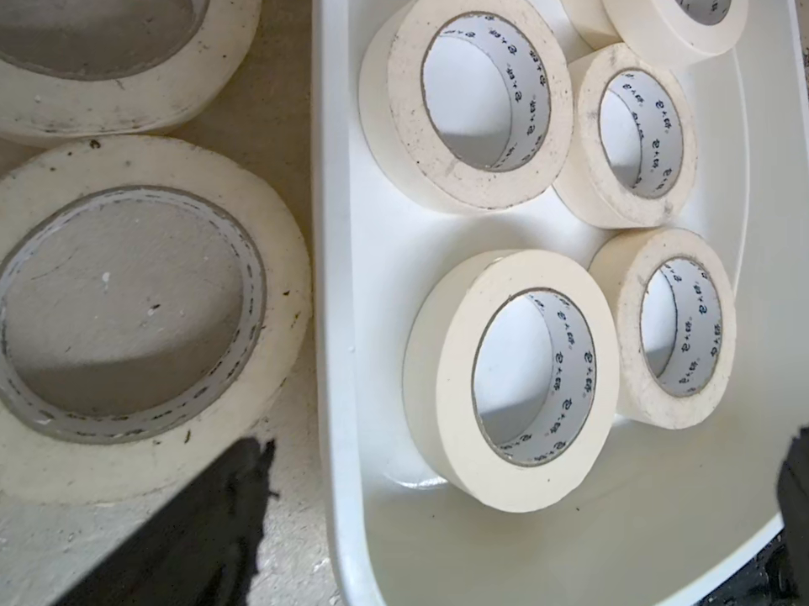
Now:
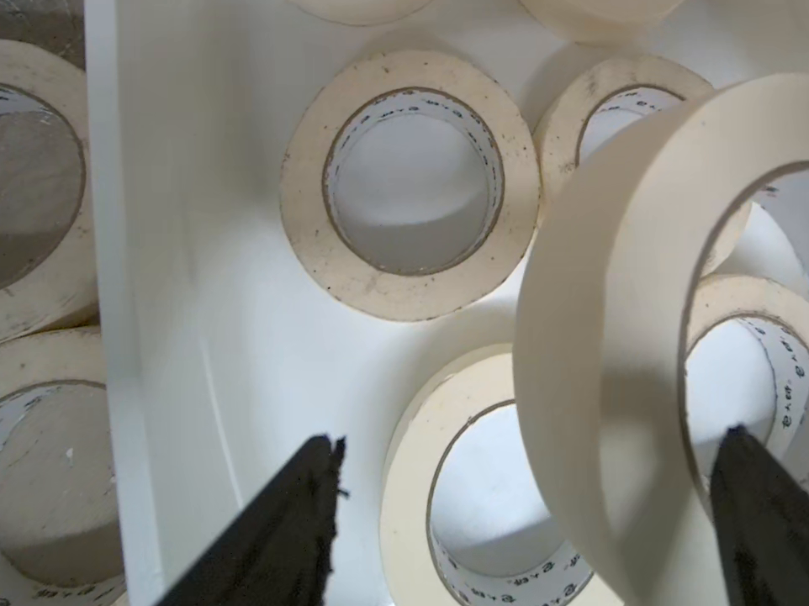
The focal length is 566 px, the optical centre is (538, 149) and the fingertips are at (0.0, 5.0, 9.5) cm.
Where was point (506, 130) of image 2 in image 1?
[556, 73]
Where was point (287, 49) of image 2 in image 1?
out of view
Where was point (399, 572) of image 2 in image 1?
[447, 414]
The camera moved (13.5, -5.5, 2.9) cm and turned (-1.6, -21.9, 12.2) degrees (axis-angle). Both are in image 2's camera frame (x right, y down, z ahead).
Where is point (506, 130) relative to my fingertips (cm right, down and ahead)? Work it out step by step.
Match in image 1: (556, 73)
Lens distortion: small
Without the rotation = (556, 73) rotated by (1.6, 21.9, -12.2) degrees = (765, 23)
Disparity in x = 765 − 506 = 259 px
Pixels from centre = 765 − 538 = 227 px
Depth = (focal length × move right − pixels from centre × move ahead) ÷ disparity = (566 × 13.5 − 227 × 2.9) ÷ 259 = (7641 − 658.3) ÷ 259 = 6982.7 ÷ 259 = 27.0 cm
Right of the camera = (x − centre x) × depth ÷ focal length = (506 − 538) × 27.0 ÷ 566 = -1.5 cm
Down from the camera = (y − centre y) × depth ÷ focal length = (130 − 149) × 27.0 ÷ 566 = -0.9 cm
Offset = (right, down, depth) − fingertips = (-1.5, -0.9, 27.0) − (0.0, 5.0, 9.5) = (-1.5, -5.9, 17.5) cm
Between the fingers? no
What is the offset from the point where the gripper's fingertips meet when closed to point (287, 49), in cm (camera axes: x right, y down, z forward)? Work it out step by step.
Match in image 1: out of view, so can't triangulate
Depth by eye ≈ 28.6 cm
Right of the camera ≈ -12.7 cm
Down from the camera ≈ -4.8 cm
Offset = (right, down, depth) − fingertips = (-12.7, -4.8, 28.6) − (0.0, 5.0, 9.5) = (-12.7, -9.8, 19.1) cm
Between the fingers? no
